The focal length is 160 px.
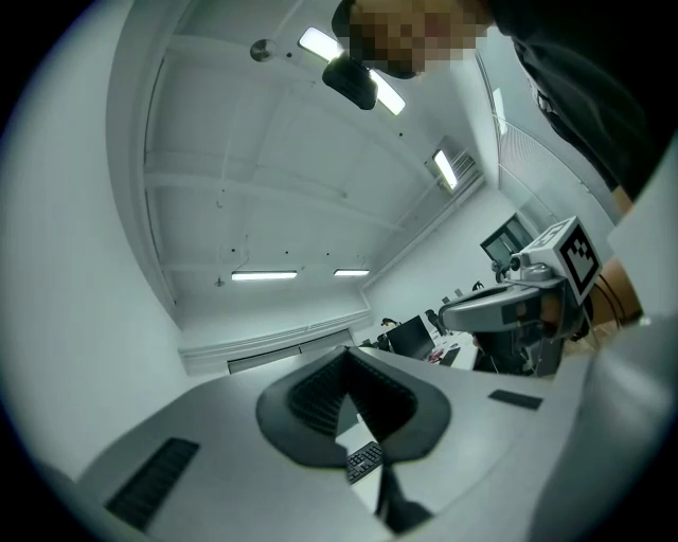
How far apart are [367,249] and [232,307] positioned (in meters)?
3.72

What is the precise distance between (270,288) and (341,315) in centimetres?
208.0

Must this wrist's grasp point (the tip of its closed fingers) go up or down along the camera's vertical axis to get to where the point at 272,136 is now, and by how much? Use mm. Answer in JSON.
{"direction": "up", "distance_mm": 1703}

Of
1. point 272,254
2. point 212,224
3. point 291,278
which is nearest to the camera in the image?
point 212,224

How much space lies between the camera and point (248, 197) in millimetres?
2013

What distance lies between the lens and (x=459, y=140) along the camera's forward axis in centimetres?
213.2

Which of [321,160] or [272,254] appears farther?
[272,254]

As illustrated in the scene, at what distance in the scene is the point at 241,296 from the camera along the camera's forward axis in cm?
336.4

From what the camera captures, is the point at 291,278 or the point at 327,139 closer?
the point at 327,139

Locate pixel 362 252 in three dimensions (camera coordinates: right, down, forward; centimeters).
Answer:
(62.3, -49.5, 445.7)

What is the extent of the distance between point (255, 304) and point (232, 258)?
1294mm

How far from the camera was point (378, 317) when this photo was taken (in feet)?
16.20

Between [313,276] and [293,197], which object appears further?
[313,276]

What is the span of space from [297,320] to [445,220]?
4.52m

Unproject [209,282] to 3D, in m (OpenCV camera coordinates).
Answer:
(-2.627, 0.244, 2.658)

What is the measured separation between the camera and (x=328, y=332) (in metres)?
4.24

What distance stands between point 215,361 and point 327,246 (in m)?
3.51

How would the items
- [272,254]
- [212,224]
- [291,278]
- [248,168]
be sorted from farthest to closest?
[291,278]
[272,254]
[212,224]
[248,168]

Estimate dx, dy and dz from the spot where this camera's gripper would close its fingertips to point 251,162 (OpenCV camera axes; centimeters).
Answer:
(-115.5, -144.1, 155.9)

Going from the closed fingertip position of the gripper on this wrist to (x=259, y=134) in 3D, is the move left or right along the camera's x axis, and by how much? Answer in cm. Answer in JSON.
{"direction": "left", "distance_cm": 98.9}

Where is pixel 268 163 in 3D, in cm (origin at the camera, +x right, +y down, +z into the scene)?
(-95.8, -141.6, 178.3)

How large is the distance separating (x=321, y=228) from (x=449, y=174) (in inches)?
102.88

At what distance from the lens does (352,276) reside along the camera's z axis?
17.369ft

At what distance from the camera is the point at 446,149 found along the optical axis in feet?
8.18

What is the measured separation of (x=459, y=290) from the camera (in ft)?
10.33

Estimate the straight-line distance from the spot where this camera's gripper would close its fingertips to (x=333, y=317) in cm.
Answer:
443.3

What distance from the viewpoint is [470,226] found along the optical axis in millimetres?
3118
